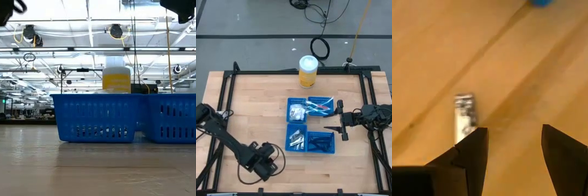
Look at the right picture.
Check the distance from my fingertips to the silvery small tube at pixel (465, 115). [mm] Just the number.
70
